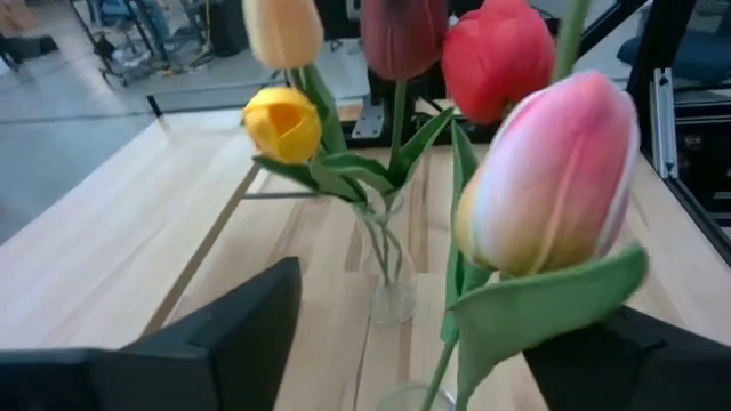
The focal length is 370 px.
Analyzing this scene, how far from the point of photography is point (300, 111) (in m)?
0.136

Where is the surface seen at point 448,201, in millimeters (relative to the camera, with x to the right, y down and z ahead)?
(111, -10, 516)

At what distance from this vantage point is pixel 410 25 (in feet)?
0.452

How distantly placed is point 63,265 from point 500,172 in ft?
1.160

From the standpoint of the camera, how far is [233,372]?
64 mm

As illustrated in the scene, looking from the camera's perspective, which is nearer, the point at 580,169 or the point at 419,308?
the point at 580,169

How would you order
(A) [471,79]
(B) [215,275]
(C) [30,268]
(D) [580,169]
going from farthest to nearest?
(B) [215,275] > (C) [30,268] > (A) [471,79] > (D) [580,169]

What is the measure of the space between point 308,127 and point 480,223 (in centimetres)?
8.6

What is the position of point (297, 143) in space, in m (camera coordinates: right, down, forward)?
(-0.026, -0.024, 0.137)

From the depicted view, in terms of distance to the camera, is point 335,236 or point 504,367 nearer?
point 504,367

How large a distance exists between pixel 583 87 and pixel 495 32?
2.52 inches

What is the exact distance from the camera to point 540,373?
8.6 centimetres

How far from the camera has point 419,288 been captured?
16.19 inches

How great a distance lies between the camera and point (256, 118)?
5.00 inches

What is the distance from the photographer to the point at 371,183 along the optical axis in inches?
9.12

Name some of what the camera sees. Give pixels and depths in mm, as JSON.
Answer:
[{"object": "red tulip", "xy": [497, 57], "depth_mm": 120}, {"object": "pink tulip", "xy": [554, 171], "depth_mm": 68}]

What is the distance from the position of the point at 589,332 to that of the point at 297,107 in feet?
0.367

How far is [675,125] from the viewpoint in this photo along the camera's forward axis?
1.817 ft
